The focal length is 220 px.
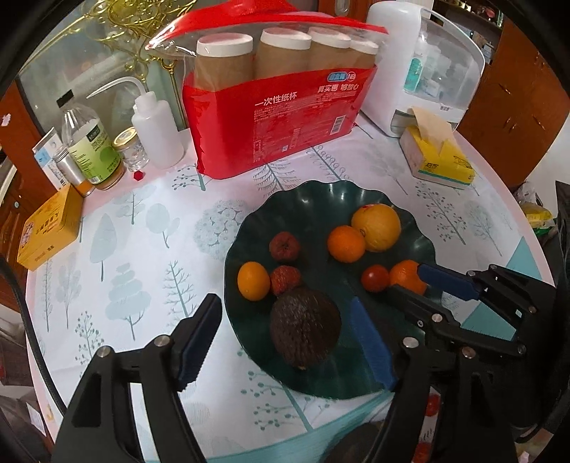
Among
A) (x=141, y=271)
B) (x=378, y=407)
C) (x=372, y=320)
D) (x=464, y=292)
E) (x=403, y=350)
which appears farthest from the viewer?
(x=141, y=271)

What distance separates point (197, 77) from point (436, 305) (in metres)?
0.262

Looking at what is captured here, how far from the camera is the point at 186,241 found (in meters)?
0.247

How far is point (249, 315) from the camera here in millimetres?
192

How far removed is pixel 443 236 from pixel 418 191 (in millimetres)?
85

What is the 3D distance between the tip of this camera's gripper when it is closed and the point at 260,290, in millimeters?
67

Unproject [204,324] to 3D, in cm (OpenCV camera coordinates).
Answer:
(-3.6, 3.8, 9.0)

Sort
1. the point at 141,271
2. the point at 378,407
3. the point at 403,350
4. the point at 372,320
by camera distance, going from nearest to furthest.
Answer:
the point at 403,350 → the point at 372,320 → the point at 378,407 → the point at 141,271

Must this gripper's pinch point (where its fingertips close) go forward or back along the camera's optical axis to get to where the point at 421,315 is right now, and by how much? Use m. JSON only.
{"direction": "back", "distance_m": 0.020}

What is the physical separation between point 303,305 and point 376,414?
0.511ft

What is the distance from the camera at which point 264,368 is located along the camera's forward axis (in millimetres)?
165

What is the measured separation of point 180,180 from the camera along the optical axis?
0.294 metres

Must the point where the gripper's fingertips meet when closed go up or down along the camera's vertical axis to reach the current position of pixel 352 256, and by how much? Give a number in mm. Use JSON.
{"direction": "up", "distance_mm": 20}

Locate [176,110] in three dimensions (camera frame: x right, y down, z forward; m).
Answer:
(-0.216, -0.263, 0.344)

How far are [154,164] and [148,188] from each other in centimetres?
4.6

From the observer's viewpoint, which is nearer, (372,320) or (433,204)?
(372,320)

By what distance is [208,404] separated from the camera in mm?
164

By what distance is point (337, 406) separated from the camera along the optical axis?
6.58 inches

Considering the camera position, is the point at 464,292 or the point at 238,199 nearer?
the point at 464,292

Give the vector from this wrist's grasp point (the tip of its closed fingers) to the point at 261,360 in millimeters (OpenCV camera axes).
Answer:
(-19, 68, 37)

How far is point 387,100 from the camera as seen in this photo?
11.70 inches

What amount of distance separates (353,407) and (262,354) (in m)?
0.114

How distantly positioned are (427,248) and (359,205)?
102 mm

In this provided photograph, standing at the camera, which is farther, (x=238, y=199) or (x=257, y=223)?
(x=238, y=199)

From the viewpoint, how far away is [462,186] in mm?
306

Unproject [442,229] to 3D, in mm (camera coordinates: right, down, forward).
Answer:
(240, -17, 268)

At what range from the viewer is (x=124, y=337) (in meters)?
0.185
